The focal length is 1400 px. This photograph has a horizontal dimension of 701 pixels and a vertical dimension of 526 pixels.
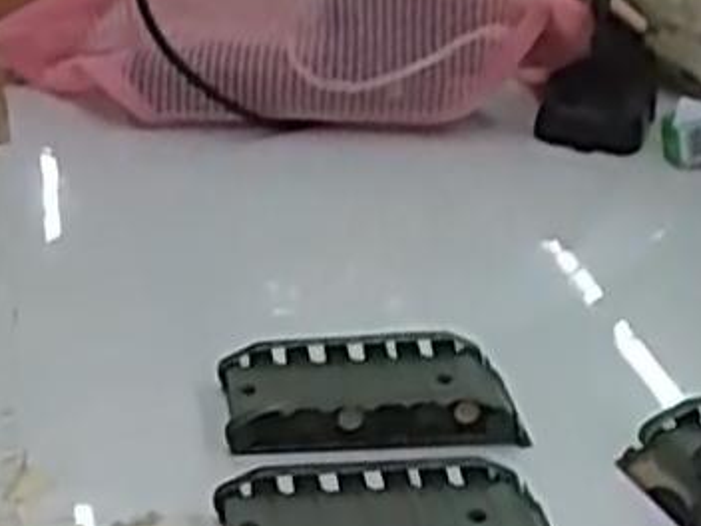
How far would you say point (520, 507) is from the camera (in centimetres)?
42.9

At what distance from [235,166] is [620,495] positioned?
0.293 m

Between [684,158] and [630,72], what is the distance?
57mm

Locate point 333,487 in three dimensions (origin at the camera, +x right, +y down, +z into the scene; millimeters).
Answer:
(-5, 67, 420)

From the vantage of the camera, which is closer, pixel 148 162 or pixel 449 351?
pixel 449 351

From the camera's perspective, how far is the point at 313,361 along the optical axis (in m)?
0.483

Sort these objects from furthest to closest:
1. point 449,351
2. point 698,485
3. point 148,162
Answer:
point 148,162, point 449,351, point 698,485

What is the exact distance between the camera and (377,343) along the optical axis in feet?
1.587

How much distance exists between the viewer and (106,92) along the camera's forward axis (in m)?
0.709

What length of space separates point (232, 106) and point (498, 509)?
326mm

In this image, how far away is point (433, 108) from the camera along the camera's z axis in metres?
0.700

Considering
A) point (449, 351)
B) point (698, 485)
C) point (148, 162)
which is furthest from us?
point (148, 162)

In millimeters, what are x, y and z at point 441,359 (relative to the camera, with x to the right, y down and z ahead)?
(31, 33, 490)

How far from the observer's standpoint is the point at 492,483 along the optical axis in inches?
16.86

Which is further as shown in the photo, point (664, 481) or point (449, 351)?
point (449, 351)

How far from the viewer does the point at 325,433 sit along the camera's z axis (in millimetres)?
453

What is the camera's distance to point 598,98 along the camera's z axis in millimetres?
717

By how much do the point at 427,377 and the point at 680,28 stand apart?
34.2cm

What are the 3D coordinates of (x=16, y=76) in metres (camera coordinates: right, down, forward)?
(-0.178, -0.100, 0.735)

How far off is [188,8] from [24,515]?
15.86 inches

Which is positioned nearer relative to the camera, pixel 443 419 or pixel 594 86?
pixel 443 419

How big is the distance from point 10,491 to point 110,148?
27.1 cm

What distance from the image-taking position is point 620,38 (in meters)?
0.696
